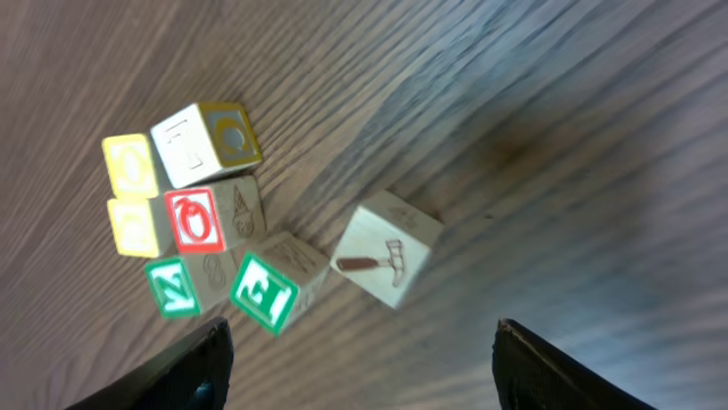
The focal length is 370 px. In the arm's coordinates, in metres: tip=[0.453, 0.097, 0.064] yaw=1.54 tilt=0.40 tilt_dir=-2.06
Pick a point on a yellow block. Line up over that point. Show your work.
Yellow block: at (127, 149)
Where the gripper would land: (401, 273)
Gap right in the picture ≈ -0.132 m
Gap up in the picture ≈ 0.038 m
Picture right, in the arm's axes = (cos(yaw), sin(yaw)) = (cos(1.54), sin(1.54)) = (0.031, 1.000)
Picture up, in the arm's axes = (-sin(yaw), cos(yaw)) = (-1.000, 0.031)
Move = gap right · picture right + gap up · picture up = -0.132 · (0.031, 1.000) + 0.038 · (-1.000, 0.031) = (-0.042, -0.131) m
Goal = tip + move = (0.453, 0.097) + (-0.042, -0.131) = (0.411, -0.034) m
Length of the move = √((-0.042)² + (-0.131)²) = 0.138 m
Lined up already (within 0.02 m)? 0.138 ≥ 0.02, so no
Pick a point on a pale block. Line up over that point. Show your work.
Pale block: at (380, 256)
Where the gripper would land: (401, 273)
Gap right in the picture ≈ -0.008 m
Gap up in the picture ≈ 0.005 m
Picture right, in the arm's axes = (cos(yaw), sin(yaw)) = (cos(1.54), sin(1.54)) = (0.031, 1.000)
Picture up, in the arm's axes = (-sin(yaw), cos(yaw)) = (-1.000, 0.031)
Move = gap right · picture right + gap up · picture up = -0.008 · (0.031, 1.000) + 0.005 · (-1.000, 0.031) = (-0.005, -0.008) m
Goal = tip + move = (0.453, 0.097) + (-0.005, -0.008) = (0.448, 0.089) m
Length of the move = √((-0.005)² + (-0.008)²) = 0.009 m
Lined up already (within 0.02 m)? 0.009 < 0.02, so yes
